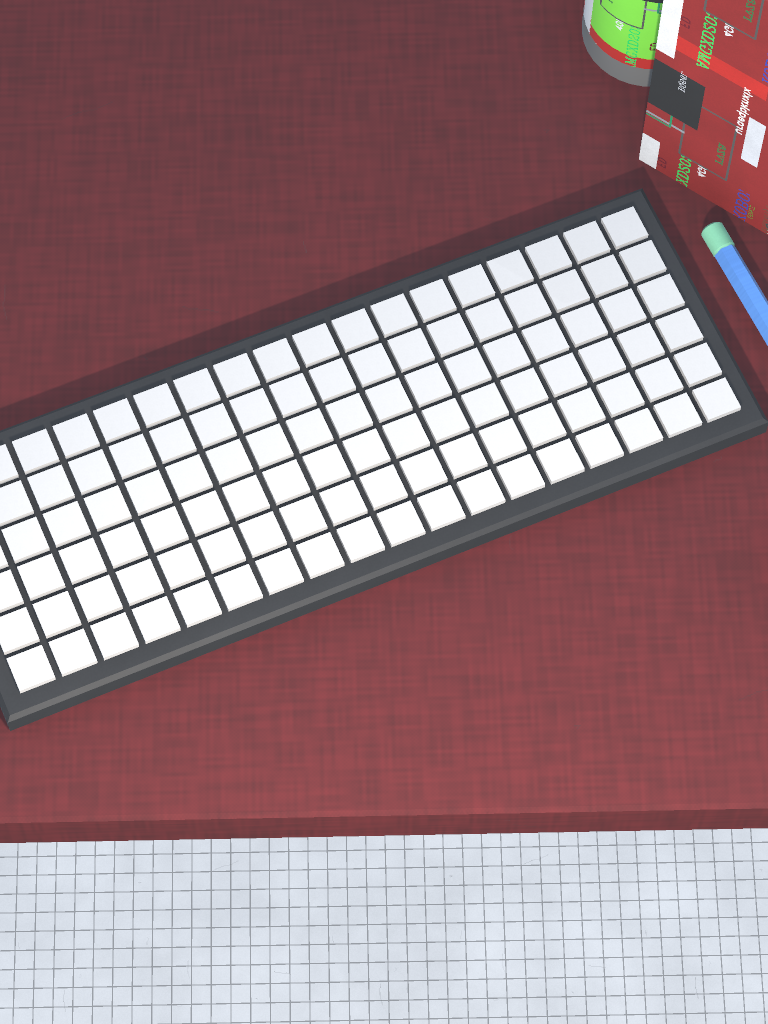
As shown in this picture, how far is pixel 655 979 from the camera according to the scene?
1.953 meters

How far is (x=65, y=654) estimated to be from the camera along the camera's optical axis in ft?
4.286

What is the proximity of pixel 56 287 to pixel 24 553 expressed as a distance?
141 mm

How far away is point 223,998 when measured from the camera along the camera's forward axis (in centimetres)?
194.7

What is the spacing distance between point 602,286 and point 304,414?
0.485 feet

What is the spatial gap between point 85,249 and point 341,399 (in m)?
0.146

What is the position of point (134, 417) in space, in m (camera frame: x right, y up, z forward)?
(-0.110, 0.042, 1.353)

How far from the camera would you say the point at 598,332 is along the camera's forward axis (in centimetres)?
137.2

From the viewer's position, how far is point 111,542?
1.328 metres

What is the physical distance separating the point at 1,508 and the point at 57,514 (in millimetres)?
25

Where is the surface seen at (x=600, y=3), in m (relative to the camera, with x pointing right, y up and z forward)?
(0.099, 0.233, 1.408)

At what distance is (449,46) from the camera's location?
1.455 meters

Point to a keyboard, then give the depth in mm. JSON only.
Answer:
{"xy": [352, 450], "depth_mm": 1347}

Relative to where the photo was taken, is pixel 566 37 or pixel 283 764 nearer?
pixel 283 764

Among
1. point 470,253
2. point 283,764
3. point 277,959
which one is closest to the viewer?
point 283,764

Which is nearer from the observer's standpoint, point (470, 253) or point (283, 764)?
point (283, 764)

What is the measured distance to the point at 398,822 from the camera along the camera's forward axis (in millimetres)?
1305

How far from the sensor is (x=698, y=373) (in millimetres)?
1364
